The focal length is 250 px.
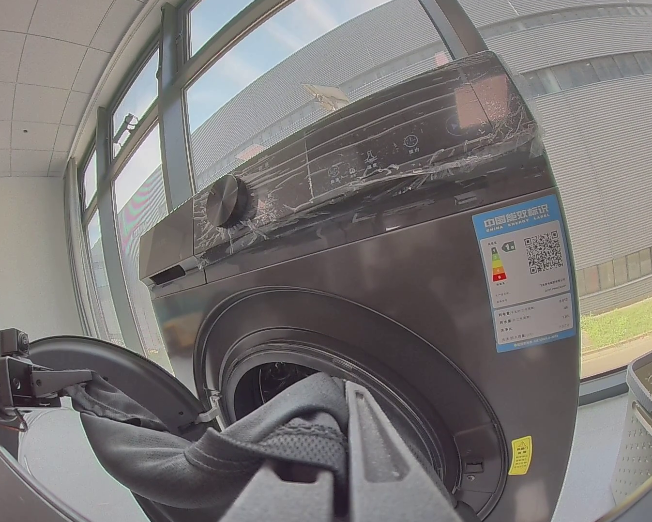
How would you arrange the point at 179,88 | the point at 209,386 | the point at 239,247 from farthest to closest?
the point at 179,88 > the point at 209,386 > the point at 239,247

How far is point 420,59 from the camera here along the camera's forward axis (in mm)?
724

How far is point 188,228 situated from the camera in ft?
1.033

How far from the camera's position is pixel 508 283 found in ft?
0.518

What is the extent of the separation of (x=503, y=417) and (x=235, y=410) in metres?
0.354

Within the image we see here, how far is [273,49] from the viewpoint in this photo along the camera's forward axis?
101.4 centimetres

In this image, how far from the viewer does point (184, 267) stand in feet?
1.060

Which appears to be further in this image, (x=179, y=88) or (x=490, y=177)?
(x=179, y=88)

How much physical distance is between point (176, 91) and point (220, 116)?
19.29 inches

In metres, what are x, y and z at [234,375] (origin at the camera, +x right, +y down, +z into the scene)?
(-0.129, 0.160, 0.326)

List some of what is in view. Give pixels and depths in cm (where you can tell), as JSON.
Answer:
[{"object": "black garment", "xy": [160, 460]}, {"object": "door", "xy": [130, 375], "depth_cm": 30.4}]

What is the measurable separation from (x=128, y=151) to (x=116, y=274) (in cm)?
113.1

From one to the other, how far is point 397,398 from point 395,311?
92 millimetres

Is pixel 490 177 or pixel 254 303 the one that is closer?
pixel 490 177

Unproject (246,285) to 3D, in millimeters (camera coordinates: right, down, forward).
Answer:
(-90, 28, 277)

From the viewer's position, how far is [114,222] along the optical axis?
2006 millimetres

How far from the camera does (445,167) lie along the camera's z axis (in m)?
0.161

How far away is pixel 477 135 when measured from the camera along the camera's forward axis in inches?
5.78
